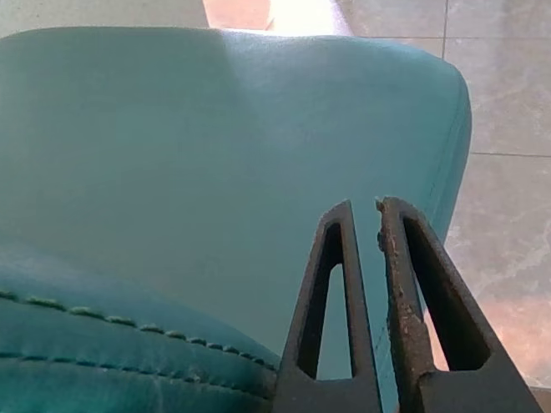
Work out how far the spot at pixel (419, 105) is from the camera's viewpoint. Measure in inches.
13.0 in or so.
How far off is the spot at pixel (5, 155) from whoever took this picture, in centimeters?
Estimated at 34.6 cm.
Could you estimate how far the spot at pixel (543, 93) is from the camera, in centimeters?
The camera is 139.9 cm from the spot at pixel (543, 93).
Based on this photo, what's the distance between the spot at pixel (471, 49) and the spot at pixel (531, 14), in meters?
~0.321 m
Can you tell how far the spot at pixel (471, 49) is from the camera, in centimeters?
Somewhere near 162.6 cm.
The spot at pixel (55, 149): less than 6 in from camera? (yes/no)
no
